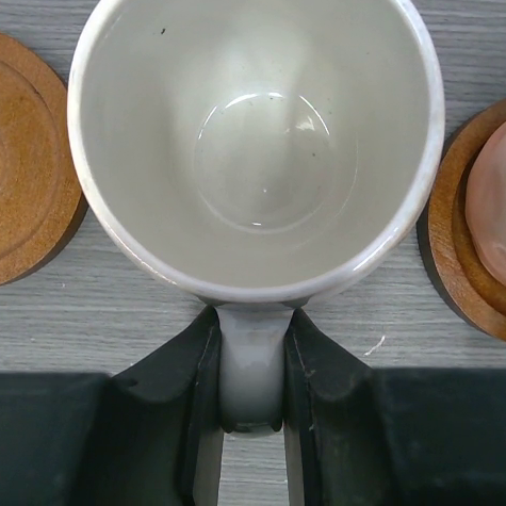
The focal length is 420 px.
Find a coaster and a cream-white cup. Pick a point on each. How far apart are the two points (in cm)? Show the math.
Coaster: at (5, 205), depth ~ 17.2 cm
Cream-white cup: at (257, 135), depth ~ 16.3 cm
Difference in the image plane ~ 10.7 cm
Depth difference = 17.2 - 16.3 = 0.9 cm
Straight-line distance = sqrt(difference in the image plane**2 + depth difference**2) = sqrt(10.7**2 + 0.9**2) = 10.7 cm
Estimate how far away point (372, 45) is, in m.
0.11
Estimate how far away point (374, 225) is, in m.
0.10
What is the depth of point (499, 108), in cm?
16.8
